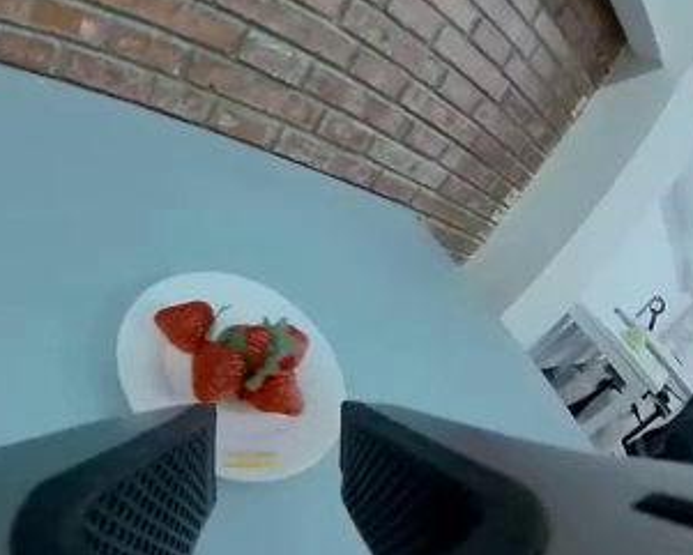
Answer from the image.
At what distance from the camera does the plate at <153, 365> appear?
A. 4 inches
B. 7 inches
Answer:
B
Which has the larger depth value, the spot at pixel <81, 374> or the spot at pixel <503, 199>?
A. the spot at pixel <503, 199>
B. the spot at pixel <81, 374>
Answer:
A
Is the spot at pixel <477, 381> located more distant from the camera compared to the spot at pixel <316, 355>?
A. No
B. Yes
Answer:
B
